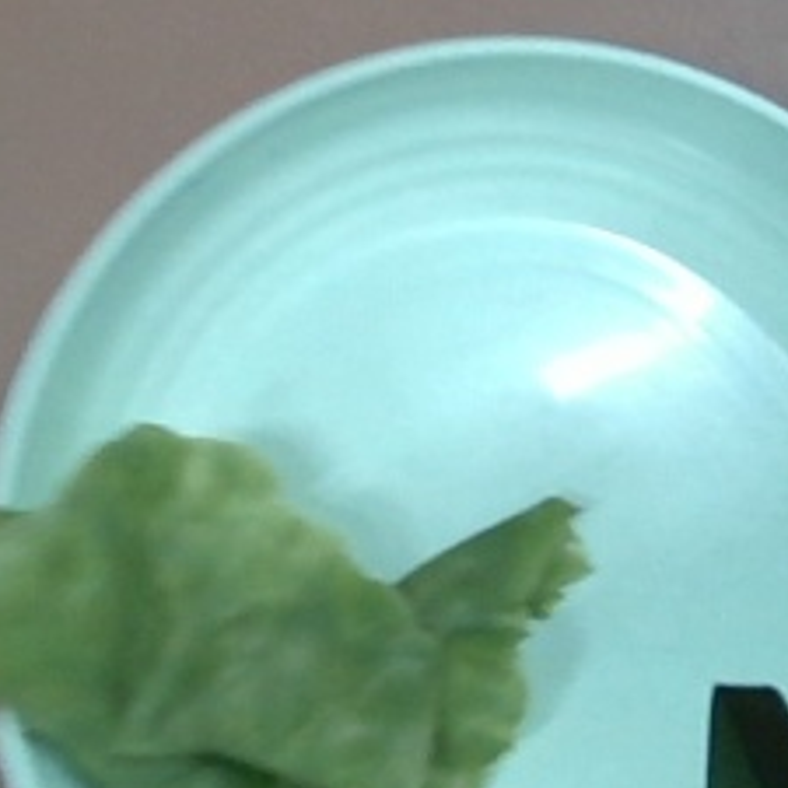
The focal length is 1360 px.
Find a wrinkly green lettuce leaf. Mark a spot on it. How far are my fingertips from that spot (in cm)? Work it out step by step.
Where the fingertips would meet: at (311, 749), depth ~ 16.4 cm
Wrinkly green lettuce leaf: at (295, 719), depth ~ 24.3 cm
Forward = object depth - fingertip depth = 24.3 - 16.4 = 7.9 cm
Right of the fingertips ~ -0.8 cm
Down from the fingertips ~ 2.4 cm
Total distance = sqrt(forward**2 + right**2 + down**2) = sqrt(7.9**2 + (-0.8)**2 + 2.4**2) = 8.3 cm
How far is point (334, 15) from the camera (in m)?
0.30
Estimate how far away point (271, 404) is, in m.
0.27
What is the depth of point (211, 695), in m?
0.24
